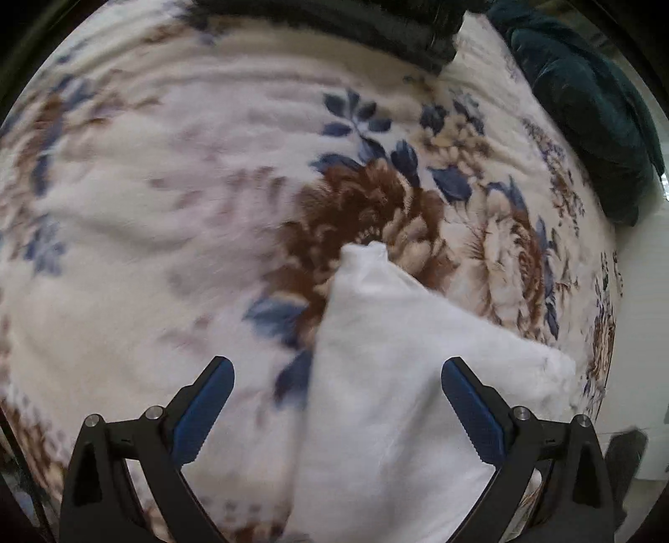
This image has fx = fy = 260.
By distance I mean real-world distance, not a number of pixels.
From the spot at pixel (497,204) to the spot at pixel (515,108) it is 0.295 m.
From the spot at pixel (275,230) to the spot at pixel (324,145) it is 0.078 m.
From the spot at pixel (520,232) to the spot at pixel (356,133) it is 0.204 m.
